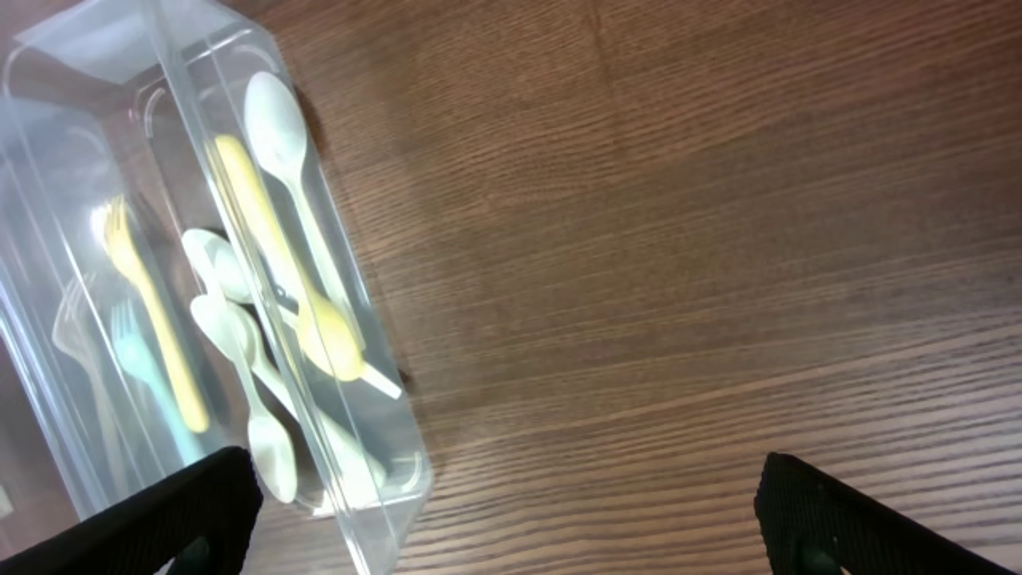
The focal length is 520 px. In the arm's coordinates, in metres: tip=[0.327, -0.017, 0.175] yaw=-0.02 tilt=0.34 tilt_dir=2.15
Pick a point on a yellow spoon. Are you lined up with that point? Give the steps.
Yellow spoon: pixel (336, 356)
Where the gripper would land: (575, 299)
Offset right in the picture ≈ -0.133 m
Offset up in the picture ≈ -0.037 m
Picture right, in the arm's axes = (cos(yaw), sin(yaw)) = (cos(-0.02), sin(-0.02)) = (1.000, -0.020)
Picture up, in the arm's axes = (-sin(yaw), cos(yaw)) = (0.020, 1.000)
Move = offset right · picture right + offset up · picture up = -0.133 · (1.000, -0.020) + (-0.037) · (0.020, 1.000) = (-0.134, -0.034) m
Target = tip + move = (0.327, -0.017) + (-0.134, -0.034) = (0.193, -0.051) m
Distance to move = √((-0.134)² + (-0.034)²) = 0.138 m
Lined up (within 0.02 m)? 0.138 ≥ 0.02, so no
